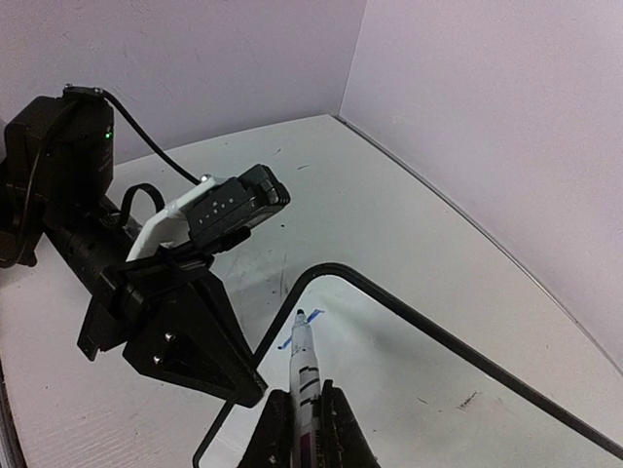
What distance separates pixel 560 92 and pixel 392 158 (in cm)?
37.6

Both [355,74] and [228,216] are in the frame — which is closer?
[228,216]

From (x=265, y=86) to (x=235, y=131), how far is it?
11.0 cm

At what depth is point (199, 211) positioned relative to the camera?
0.168m

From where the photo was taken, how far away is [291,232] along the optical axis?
1.505 ft

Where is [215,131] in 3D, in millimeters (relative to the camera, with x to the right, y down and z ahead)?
(-173, -203, 622)

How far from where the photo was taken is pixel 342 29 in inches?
24.56

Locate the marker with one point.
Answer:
[303,356]

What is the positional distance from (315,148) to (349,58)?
0.859 ft

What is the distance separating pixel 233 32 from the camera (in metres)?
0.498

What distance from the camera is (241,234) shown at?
193 millimetres

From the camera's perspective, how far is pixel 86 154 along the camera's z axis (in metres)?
0.163

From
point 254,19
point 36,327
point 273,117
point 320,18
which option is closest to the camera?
point 36,327

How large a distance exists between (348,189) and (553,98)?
0.378 meters

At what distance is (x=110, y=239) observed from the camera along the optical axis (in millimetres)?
187

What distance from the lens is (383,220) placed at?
1.679ft

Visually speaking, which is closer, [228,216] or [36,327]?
[228,216]

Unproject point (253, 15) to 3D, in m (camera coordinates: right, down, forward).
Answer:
(-0.087, -0.382, 0.494)
